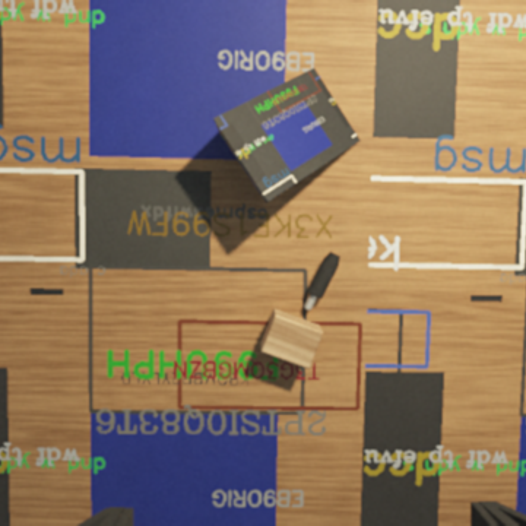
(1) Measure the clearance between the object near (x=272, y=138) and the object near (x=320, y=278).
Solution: 5.2 cm
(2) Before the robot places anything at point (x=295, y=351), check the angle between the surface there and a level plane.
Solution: 0 deg
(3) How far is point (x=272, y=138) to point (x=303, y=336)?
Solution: 13.0 cm
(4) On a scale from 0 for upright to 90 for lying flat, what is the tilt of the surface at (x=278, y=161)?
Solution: 55 deg
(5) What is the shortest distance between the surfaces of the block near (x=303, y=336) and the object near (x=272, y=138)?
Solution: 7.4 cm
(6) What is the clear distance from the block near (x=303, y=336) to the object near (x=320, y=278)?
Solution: 0.8 cm
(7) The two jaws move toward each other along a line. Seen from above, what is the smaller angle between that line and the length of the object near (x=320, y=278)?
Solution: 63 deg
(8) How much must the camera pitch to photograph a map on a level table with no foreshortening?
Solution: 5 deg
